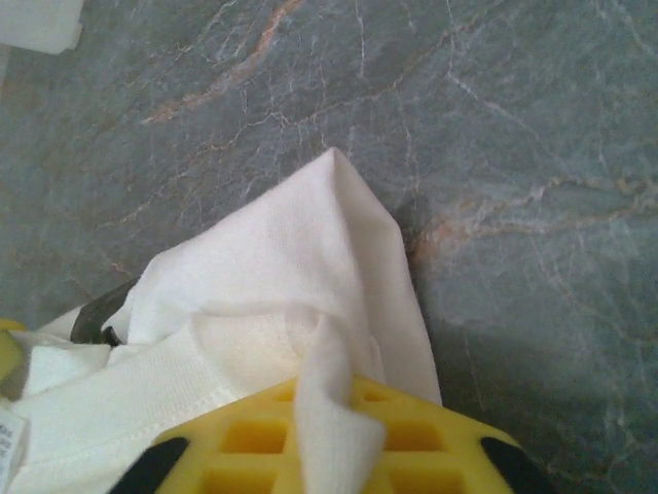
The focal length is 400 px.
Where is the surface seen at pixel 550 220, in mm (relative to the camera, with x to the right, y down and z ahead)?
(48, -5, 88)

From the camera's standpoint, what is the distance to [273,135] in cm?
14.8

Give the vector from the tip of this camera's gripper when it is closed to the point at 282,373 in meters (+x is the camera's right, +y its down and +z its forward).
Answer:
(-0.013, -0.004, 0.004)

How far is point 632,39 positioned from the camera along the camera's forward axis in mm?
83

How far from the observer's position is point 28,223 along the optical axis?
316 millimetres

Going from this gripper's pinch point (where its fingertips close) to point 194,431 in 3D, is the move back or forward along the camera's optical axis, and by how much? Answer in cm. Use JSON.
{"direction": "back", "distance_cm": 2.7}

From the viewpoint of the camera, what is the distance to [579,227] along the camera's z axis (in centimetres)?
8.4

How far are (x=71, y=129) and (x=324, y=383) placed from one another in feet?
0.991

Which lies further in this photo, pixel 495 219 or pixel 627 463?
pixel 495 219

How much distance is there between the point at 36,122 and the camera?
33.9 centimetres

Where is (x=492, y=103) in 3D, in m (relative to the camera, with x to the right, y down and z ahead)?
(0.040, -0.035, 0.100)

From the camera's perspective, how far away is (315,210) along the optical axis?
9.8 centimetres

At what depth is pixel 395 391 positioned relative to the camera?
80 mm

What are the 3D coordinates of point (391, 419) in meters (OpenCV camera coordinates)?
(0.010, 0.031, 0.071)

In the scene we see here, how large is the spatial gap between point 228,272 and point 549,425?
0.082m

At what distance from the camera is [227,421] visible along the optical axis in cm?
7.0

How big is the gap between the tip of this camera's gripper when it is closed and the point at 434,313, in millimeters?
32

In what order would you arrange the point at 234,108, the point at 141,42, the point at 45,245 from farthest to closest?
the point at 45,245 → the point at 141,42 → the point at 234,108

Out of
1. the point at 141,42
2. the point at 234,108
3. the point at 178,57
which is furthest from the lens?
the point at 141,42

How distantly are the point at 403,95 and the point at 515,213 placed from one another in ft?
0.158

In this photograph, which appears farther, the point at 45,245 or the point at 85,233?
the point at 45,245

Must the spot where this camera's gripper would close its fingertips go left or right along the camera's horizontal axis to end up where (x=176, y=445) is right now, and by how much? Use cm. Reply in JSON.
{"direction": "left", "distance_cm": 2.5}

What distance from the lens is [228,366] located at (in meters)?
0.104

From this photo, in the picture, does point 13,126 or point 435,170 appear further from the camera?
point 13,126

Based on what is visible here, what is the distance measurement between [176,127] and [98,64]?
0.425ft

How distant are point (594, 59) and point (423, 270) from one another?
6.1 cm

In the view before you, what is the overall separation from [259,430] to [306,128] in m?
0.099
